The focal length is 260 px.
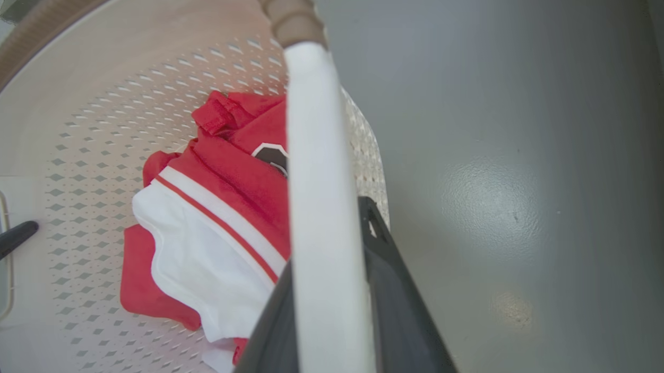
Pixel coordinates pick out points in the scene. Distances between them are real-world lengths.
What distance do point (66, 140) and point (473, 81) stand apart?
1.108 ft

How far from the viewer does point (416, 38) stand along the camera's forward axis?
259 millimetres

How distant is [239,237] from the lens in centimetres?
15.0

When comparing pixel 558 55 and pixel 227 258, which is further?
pixel 558 55

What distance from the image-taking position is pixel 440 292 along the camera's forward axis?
243 mm

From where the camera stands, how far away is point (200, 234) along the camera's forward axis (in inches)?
6.32

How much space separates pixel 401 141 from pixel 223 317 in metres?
0.212

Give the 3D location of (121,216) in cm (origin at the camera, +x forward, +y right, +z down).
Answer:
(21.5, -17.8, 2.6)

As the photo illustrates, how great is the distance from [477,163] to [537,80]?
0.086 m

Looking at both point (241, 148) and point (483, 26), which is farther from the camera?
point (483, 26)

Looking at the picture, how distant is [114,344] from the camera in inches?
7.39

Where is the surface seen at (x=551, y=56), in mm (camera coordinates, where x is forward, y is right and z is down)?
(213, 190, -113)

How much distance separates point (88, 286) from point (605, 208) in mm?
415

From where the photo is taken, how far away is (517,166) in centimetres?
22.2

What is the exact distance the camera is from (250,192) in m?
0.163

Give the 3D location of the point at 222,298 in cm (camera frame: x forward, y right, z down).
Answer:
(16.0, -6.8, 7.0)

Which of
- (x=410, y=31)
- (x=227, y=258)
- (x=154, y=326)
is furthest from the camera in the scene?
(x=410, y=31)

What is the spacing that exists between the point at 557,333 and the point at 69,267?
395 millimetres

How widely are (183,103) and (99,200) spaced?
0.107 metres

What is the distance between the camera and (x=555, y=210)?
0.210 meters

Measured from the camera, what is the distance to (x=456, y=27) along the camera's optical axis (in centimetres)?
24.5

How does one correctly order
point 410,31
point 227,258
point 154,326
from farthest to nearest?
1. point 410,31
2. point 154,326
3. point 227,258
